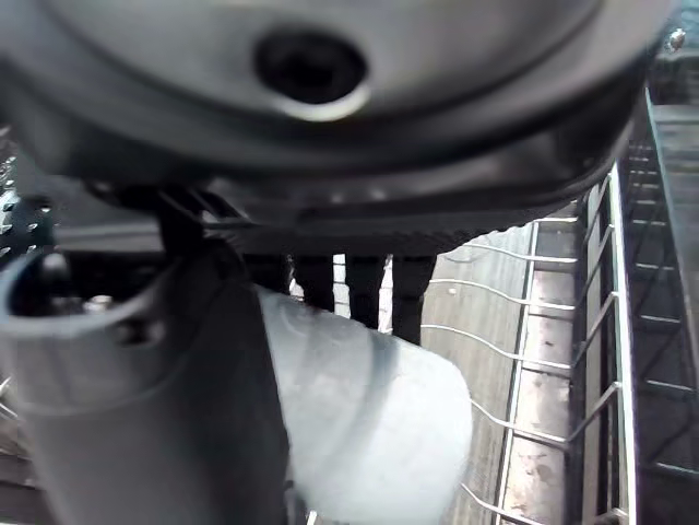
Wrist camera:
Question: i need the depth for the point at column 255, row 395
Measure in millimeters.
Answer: 61 mm, roughly.

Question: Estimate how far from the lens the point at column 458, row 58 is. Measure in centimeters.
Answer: 4.2 cm from the camera.

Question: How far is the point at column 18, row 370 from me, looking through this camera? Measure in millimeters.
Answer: That's 46 mm.

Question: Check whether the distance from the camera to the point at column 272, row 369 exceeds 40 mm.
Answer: Yes

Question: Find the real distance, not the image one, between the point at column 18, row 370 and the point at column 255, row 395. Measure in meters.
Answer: Looks like 0.034 m.

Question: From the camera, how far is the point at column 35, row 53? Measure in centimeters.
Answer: Approximately 3.8 cm.

